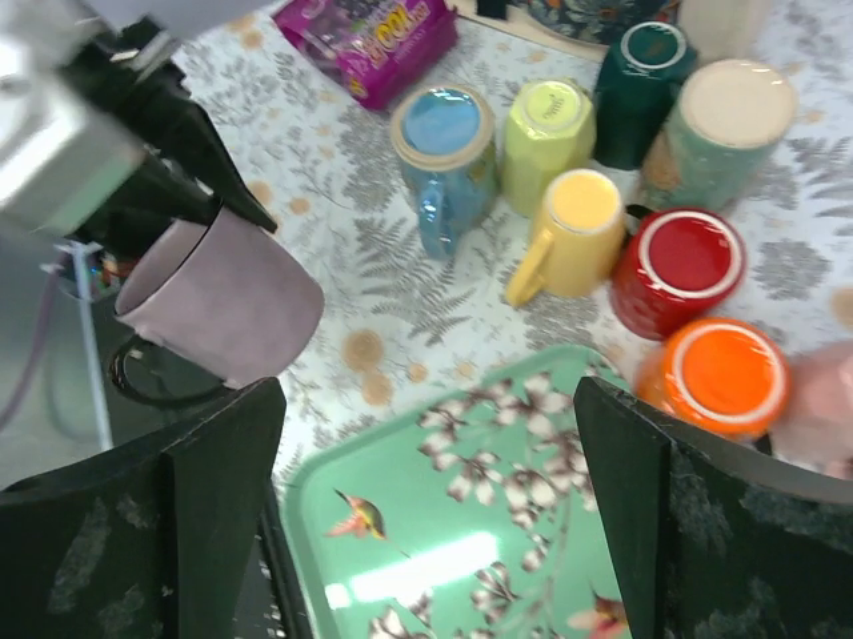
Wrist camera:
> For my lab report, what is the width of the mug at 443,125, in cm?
Best guess: 7.7 cm.
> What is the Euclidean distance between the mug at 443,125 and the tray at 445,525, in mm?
Approximately 324 mm.
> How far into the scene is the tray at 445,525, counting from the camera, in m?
About 0.429 m from the camera.
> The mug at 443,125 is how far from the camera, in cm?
I'd estimate 41.4 cm.
